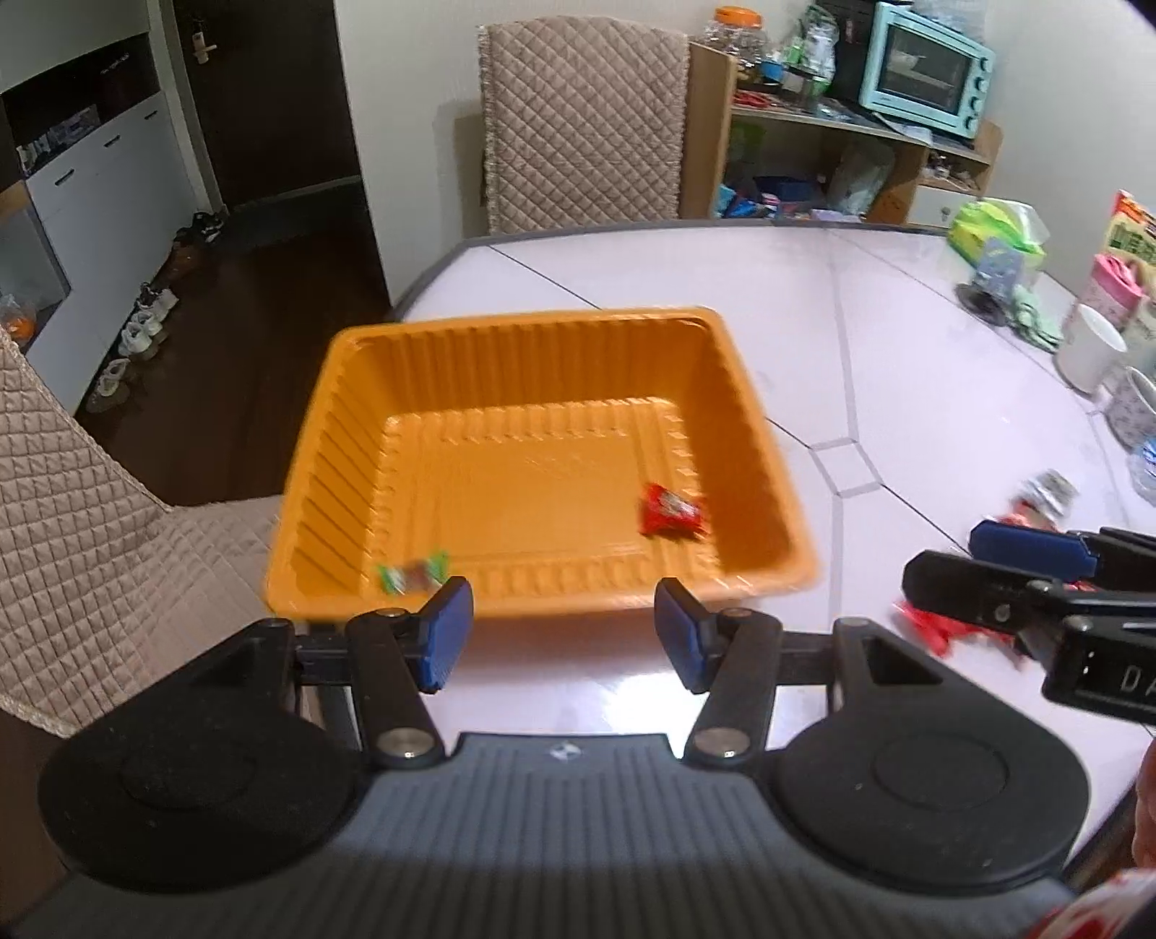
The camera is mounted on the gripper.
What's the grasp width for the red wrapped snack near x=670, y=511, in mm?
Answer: That'd be about 40 mm.
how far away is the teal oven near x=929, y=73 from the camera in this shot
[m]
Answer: That's 0.865 m.
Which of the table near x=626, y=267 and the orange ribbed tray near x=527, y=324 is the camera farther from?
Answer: It would be the table.
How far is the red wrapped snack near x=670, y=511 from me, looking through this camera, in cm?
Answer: Approximately 32.0 cm.
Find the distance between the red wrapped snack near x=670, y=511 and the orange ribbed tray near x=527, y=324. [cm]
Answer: Just about 15.7 cm.
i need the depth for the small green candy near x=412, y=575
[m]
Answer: It's about 0.295 m away.
